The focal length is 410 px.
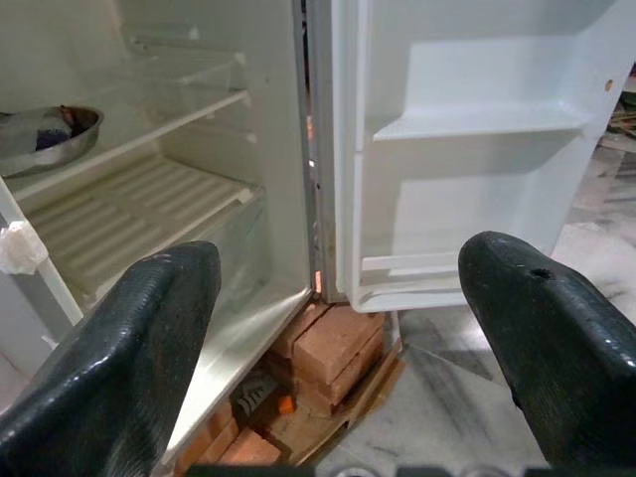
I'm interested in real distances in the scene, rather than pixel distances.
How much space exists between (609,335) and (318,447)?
0.875 m

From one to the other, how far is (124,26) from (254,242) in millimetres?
443

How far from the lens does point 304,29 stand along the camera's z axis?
55.7 cm

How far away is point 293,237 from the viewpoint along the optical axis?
2.652ft

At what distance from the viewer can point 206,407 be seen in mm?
677

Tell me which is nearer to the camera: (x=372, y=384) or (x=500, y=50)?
(x=500, y=50)

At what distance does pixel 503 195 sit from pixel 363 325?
1.263 ft

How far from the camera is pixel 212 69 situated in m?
0.603

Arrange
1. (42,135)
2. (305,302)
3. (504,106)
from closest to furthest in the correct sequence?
(42,135) < (504,106) < (305,302)

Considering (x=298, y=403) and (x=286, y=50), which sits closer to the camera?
(x=286, y=50)

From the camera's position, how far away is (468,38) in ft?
1.822

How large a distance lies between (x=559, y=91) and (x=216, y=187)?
0.577m

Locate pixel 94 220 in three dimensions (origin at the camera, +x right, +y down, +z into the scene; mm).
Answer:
(-367, -29, 659)

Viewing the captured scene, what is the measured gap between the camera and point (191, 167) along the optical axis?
79.8 cm

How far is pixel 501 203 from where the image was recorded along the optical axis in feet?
2.383

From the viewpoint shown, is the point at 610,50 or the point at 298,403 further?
the point at 298,403

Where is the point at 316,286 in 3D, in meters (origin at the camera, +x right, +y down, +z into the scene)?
(-0.008, 0.106, 0.880)

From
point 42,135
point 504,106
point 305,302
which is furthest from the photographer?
point 305,302

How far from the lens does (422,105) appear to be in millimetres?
606

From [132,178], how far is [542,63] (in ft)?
2.328

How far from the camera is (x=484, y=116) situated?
0.602m

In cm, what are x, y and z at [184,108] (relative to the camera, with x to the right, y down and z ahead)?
(-20.2, -19.2, 60.2)

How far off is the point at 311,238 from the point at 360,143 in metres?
0.283
